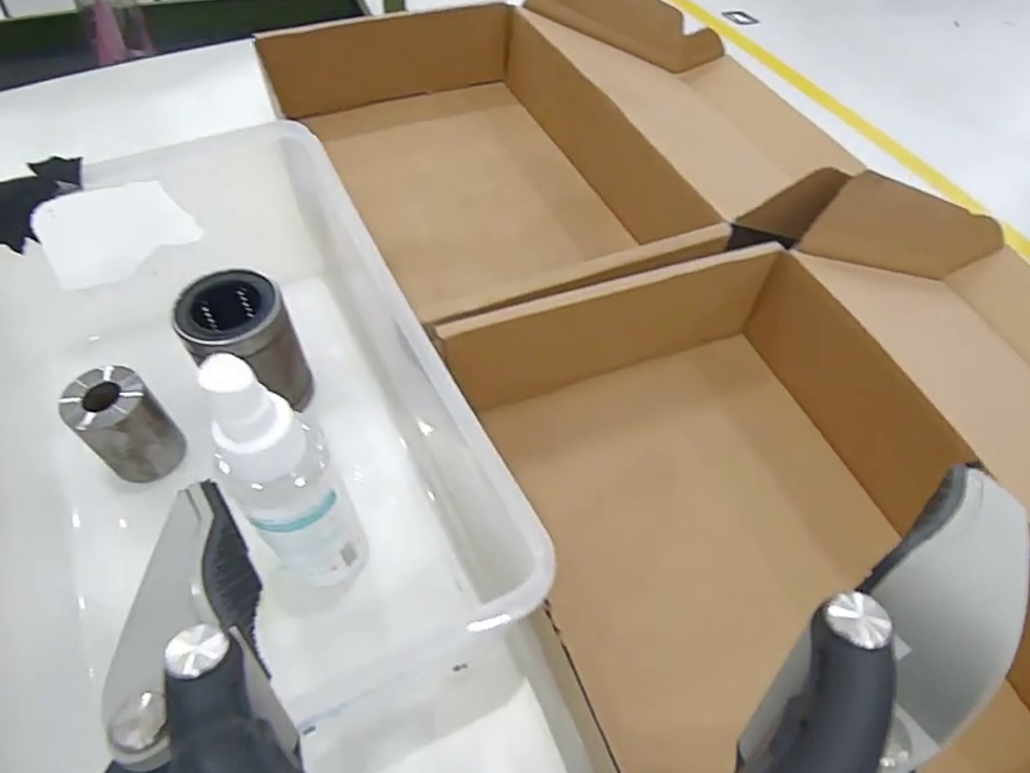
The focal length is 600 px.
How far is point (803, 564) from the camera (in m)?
0.31
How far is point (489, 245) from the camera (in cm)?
42.4
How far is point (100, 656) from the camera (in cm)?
26.4
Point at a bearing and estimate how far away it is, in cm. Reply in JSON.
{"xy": [242, 335], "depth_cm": 27.9}
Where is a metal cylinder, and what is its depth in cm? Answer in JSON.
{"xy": [121, 426], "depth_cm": 27.7}
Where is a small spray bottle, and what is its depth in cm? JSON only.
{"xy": [287, 474], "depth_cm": 21.3}
